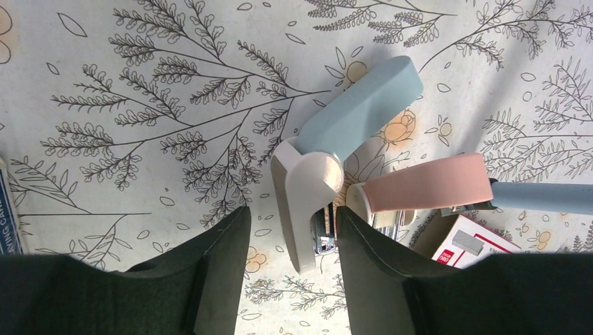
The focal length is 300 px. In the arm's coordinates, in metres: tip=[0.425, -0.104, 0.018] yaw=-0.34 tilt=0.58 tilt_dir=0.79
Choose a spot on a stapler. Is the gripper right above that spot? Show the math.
Stapler: at (312, 153)
Going straight down, the gripper lands at: (293, 208)
Gap right in the picture: about 0.001 m
Gap up in the picture: about 0.035 m
Picture right, in the arm's axes = (cos(yaw), sin(yaw)) = (cos(-0.34), sin(-0.34)) = (0.943, -0.333)
Picture up, in the arm's axes = (-sin(yaw), cos(yaw)) = (0.333, 0.943)
Move = gap right * picture right + gap up * picture up = 0.001 * (0.943, -0.333) + 0.035 * (0.333, 0.943) = (0.013, 0.033) m
Target = tip + move = (0.425, -0.104) + (0.013, 0.033) = (0.438, -0.071) m
Length of the move = sqrt(0.013^2 + 0.033^2) = 0.035 m
Lined up (within 0.02 m)? 0.035 >= 0.02, so no
